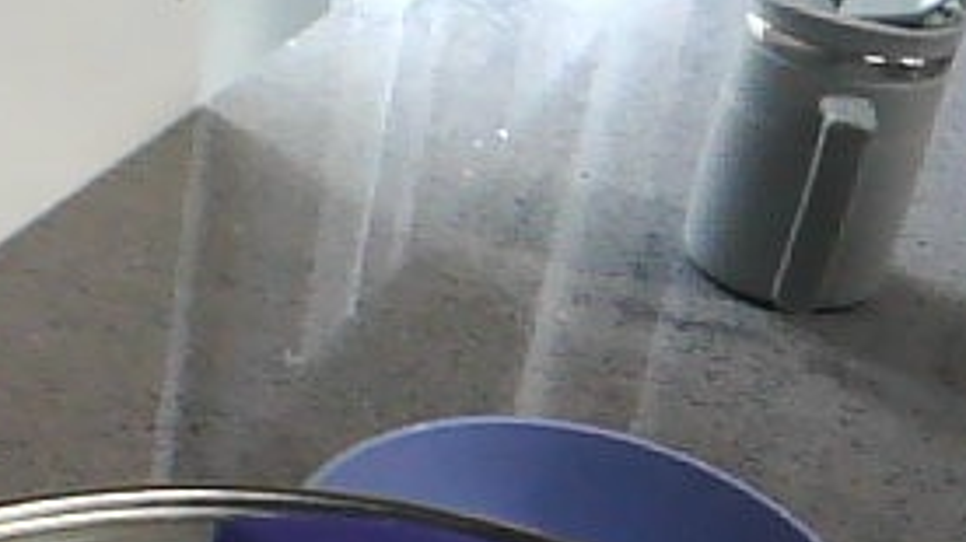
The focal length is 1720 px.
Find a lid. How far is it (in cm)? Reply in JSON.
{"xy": [848, 12], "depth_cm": 67.6}
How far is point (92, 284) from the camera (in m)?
0.628
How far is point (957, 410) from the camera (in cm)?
64.6
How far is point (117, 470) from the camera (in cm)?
53.3
